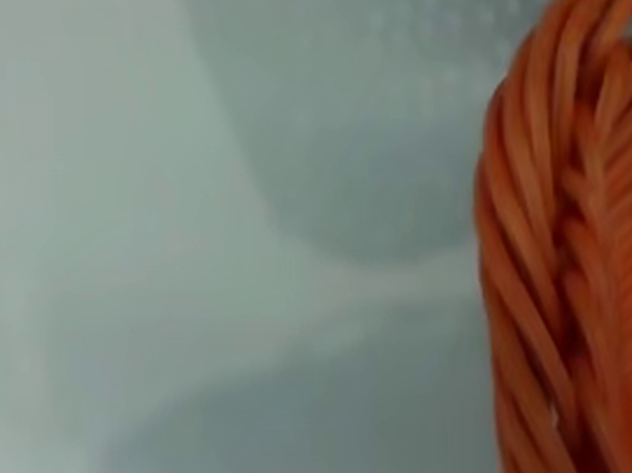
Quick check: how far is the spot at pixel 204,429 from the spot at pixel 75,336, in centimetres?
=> Approx. 4.2 cm
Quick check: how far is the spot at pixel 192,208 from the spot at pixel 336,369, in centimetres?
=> Approx. 5.6 cm
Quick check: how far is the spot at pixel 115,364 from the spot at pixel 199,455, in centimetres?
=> Approx. 3.2 cm
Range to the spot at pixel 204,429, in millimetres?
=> Approx. 317 mm
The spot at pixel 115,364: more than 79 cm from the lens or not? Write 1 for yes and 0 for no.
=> 0
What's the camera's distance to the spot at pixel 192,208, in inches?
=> Approx. 13.3 in
